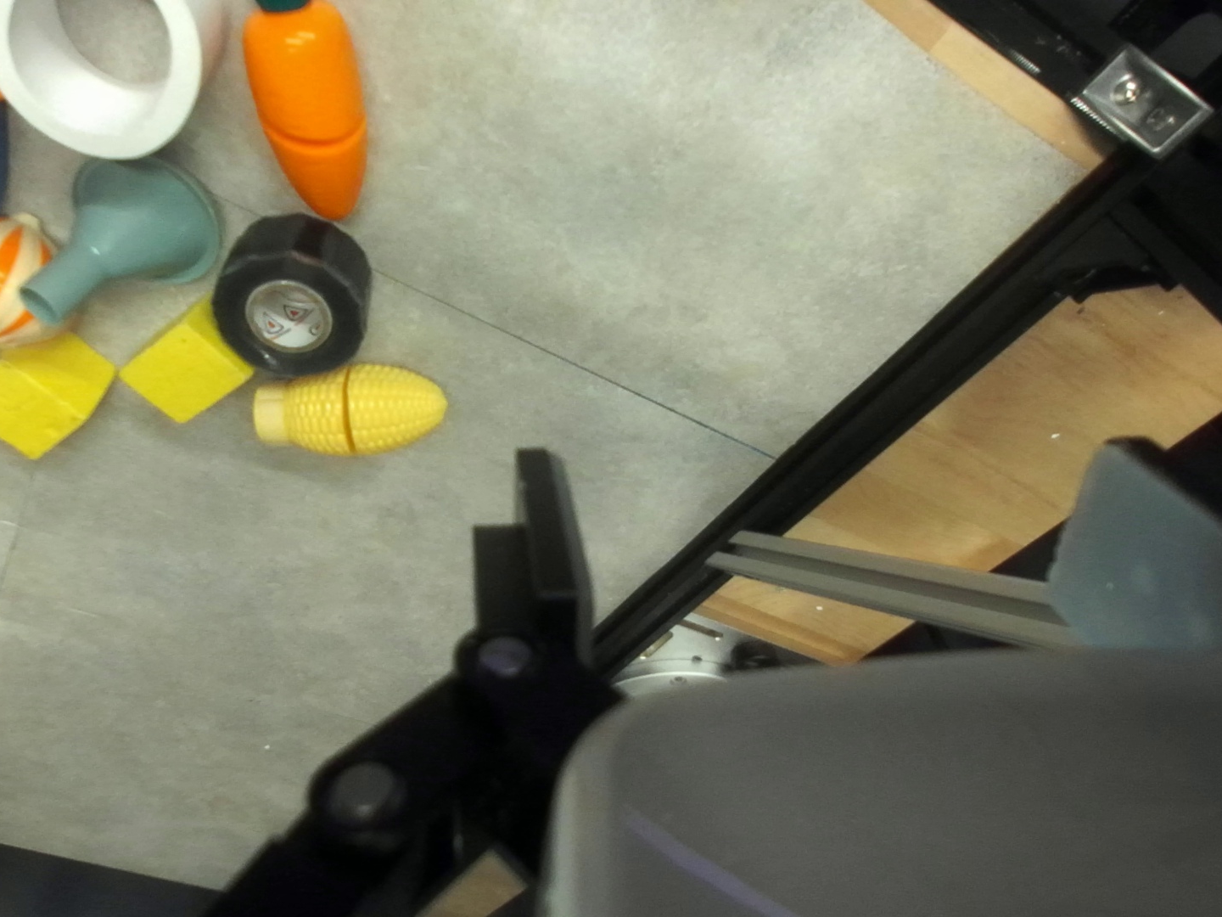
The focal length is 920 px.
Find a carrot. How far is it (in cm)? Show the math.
Position in the image: (311, 102)
Opposite edges: (260, 121), (363, 100)
Size in pixels = sqrt((363 - 260)**2 + (121 - 100)**2) = 105 px
Physical size ~ 3.3 cm
Distance = focal length * physical size / size in pixels = 920 * 3.3 / 105 = 28.9 cm
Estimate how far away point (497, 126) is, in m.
0.314
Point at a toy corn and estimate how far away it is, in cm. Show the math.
Position in the image: (355, 410)
Opposite edges: (252, 413), (447, 406)
Size in pixels = sqrt((447 - 252)**2 + (413 - 406)**2) = 195 px
Physical size ~ 7.9 cm
Distance = focal length * physical size / size in pixels = 920 * 7.9 / 195 = 37.3 cm
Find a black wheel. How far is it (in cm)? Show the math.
Position in the image: (295, 298)
Opposite edges: (219, 277), (367, 312)
Size in pixels = sqrt((367 - 219)**2 + (312 - 277)**2) = 152 px
Physical size ~ 5.3 cm
Distance = focal length * physical size / size in pixels = 920 * 5.3 / 152 = 32.1 cm
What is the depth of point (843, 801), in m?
0.070
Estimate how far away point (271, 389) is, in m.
0.370
